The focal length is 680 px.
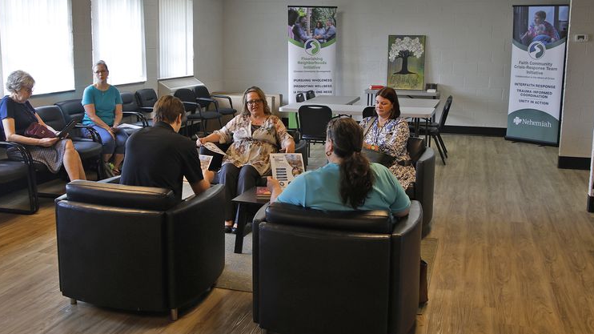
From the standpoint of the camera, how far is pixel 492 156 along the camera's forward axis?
904 cm

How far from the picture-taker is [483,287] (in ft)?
13.9

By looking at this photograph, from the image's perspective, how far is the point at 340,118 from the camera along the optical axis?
10.9 ft

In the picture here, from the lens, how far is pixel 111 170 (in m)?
7.03

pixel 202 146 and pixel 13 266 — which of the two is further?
pixel 202 146

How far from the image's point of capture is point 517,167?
8280 millimetres

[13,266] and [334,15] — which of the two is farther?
[334,15]

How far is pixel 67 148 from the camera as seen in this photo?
6.17 metres

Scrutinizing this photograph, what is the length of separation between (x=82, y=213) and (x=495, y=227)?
11.4 ft

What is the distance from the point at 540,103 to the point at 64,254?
7.84m

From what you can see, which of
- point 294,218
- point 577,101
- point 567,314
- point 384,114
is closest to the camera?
point 294,218

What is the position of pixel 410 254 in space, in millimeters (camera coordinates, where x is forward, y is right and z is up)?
(3290, 549, -423)

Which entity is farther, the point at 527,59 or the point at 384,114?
the point at 527,59

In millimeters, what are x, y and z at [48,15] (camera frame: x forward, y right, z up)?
(7381, -2699, 1643)

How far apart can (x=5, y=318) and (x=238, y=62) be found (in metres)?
8.77

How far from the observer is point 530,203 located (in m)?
6.50

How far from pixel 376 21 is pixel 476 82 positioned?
1.89 m

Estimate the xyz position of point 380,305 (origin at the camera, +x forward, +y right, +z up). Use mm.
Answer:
(3181, 392, -649)

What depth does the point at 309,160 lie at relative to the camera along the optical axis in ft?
28.4

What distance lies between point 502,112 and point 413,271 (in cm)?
798

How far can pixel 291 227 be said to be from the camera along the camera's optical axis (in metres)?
3.24

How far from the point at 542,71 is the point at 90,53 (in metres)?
6.18

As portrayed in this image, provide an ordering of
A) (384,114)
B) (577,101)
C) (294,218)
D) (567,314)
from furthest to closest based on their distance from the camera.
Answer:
1. (577,101)
2. (384,114)
3. (567,314)
4. (294,218)
